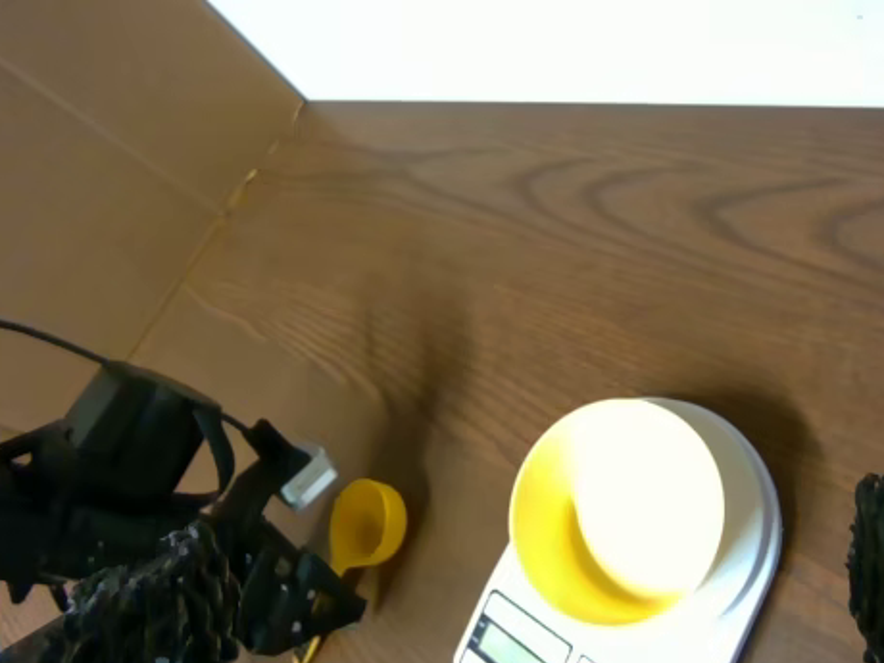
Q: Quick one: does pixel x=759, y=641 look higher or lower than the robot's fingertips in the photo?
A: lower
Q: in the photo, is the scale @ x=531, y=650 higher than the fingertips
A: no
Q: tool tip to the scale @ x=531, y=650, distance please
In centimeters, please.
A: 32 cm
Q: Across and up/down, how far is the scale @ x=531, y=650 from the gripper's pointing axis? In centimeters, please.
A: 1 cm right, 26 cm down
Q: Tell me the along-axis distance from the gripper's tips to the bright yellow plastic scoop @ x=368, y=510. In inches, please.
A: 12 in
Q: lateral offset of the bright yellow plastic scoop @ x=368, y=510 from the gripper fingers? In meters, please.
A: 0.12 m left
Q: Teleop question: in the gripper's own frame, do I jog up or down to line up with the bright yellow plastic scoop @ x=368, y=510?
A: down
